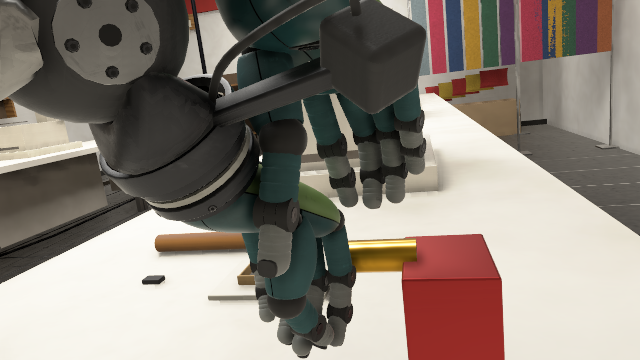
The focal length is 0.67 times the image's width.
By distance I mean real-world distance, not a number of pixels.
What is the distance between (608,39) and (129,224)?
17.985 feet

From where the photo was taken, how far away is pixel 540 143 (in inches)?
231.51

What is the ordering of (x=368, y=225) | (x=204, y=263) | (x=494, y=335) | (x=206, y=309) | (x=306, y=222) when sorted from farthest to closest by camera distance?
(x=368, y=225)
(x=204, y=263)
(x=206, y=309)
(x=494, y=335)
(x=306, y=222)

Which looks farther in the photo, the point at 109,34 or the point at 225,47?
the point at 225,47

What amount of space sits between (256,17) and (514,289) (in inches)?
18.12

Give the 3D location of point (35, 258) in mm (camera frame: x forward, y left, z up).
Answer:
(3501, 2309, -637)

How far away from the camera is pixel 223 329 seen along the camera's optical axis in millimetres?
494

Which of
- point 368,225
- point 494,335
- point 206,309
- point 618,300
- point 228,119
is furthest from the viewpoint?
point 368,225

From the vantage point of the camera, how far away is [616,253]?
564 mm

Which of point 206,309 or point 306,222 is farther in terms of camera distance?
point 206,309

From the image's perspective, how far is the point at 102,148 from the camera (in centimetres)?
17.5

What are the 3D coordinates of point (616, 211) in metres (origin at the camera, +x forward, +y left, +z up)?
(2.964, -2.037, -0.216)

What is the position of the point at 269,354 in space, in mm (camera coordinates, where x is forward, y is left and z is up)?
(435, 51, -176)

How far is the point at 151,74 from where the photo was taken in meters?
0.143

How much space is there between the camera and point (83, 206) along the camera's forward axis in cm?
423.6

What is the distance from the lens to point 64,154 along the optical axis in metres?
3.676

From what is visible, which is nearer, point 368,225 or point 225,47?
point 368,225

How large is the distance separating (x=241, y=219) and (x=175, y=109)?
7.0 cm

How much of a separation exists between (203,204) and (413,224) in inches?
24.87

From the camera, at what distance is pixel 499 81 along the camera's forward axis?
7.081m

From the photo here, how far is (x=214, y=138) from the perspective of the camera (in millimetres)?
171

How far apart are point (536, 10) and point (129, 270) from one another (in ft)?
17.643

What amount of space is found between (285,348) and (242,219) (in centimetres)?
28.3
